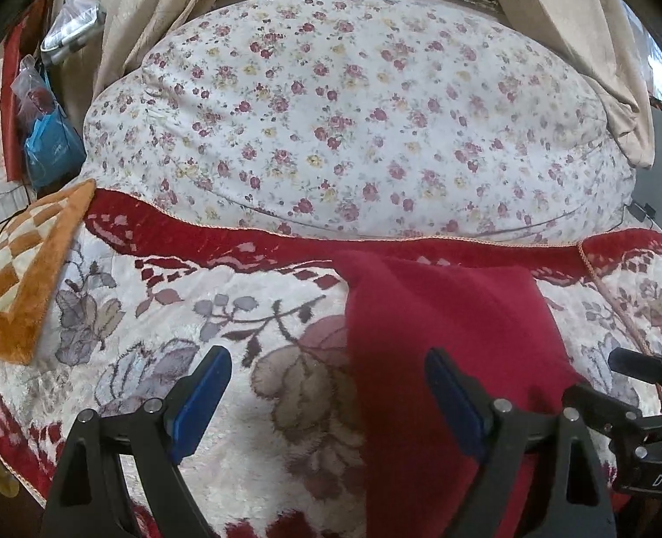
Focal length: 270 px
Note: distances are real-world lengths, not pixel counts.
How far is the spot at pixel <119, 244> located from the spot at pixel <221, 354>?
~378mm

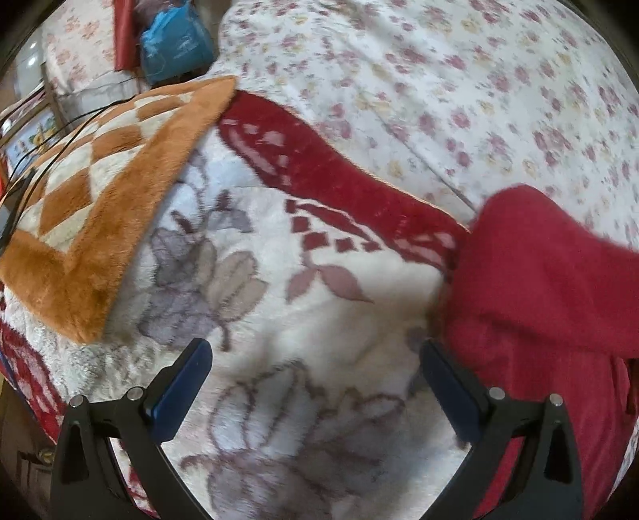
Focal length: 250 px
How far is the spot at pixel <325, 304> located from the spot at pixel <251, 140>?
~203mm

